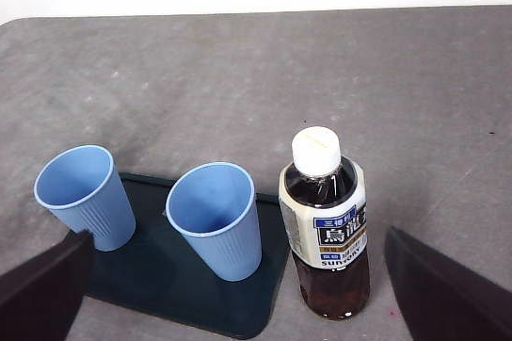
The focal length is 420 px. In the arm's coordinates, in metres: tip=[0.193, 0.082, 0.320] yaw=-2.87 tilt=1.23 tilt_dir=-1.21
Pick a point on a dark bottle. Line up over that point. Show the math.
Dark bottle: pixel (322, 186)
Where the gripper would land: below the picture
Error right in the picture: about 0.026 m
Error up in the picture: about 0.117 m
Picture right, in the arm's axes = (cos(yaw), sin(yaw)) = (cos(-2.87), sin(-2.87)) = (-0.963, -0.268)
Picture up, in the arm's axes = (-sin(yaw), cos(yaw)) = (0.268, -0.963)
Move = error right * picture right + error up * picture up = 0.026 * (-0.963, -0.268) + 0.117 * (0.268, -0.963) = (0.006, -0.120) m
Goal = tip + move = (0.193, 0.082) + (0.006, -0.120) = (0.199, -0.038) m
Distance to move = sqrt(0.006^2 + (-0.120)^2) = 0.120 m
Lined up already (within 0.02 m)? 0.120 >= 0.02, so no
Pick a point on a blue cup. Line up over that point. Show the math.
Blue cup: pixel (77, 186)
Where the gripper would land: below the picture
Error right in the picture: about -0.240 m
Error up in the picture: about 0.254 m
Picture right, in the arm's axes = (cos(yaw), sin(yaw)) = (cos(-2.87), sin(-2.87)) = (-0.963, -0.268)
Picture up, in the arm's axes = (-sin(yaw), cos(yaw)) = (0.268, -0.963)
Move = error right * picture right + error up * picture up = -0.240 * (-0.963, -0.268) + 0.254 * (0.268, -0.963) = (0.299, -0.180) m
Goal = tip + move = (0.193, 0.082) + (0.299, -0.180) = (0.492, -0.098) m
Distance to move = sqrt(0.299^2 + (-0.180)^2) = 0.349 m
Lined up already (within 0.02 m)? 0.349 >= 0.02, so no
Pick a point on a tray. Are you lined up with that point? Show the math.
Tray: pixel (154, 275)
Where the gripper would land: below the picture
Error right in the picture: about -0.165 m
Error up in the picture: about 0.175 m
Picture right, in the arm's axes = (cos(yaw), sin(yaw)) = (cos(-2.87), sin(-2.87)) = (-0.963, -0.268)
Picture up, in the arm's axes = (-sin(yaw), cos(yaw)) = (0.268, -0.963)
Move = error right * picture right + error up * picture up = -0.165 * (-0.963, -0.268) + 0.175 * (0.268, -0.963) = (0.206, -0.124) m
Goal = tip + move = (0.193, 0.082) + (0.206, -0.124) = (0.399, -0.042) m
Distance to move = sqrt(0.206^2 + (-0.124)^2) = 0.240 m
Lined up (within 0.02 m)? 0.240 >= 0.02, so no
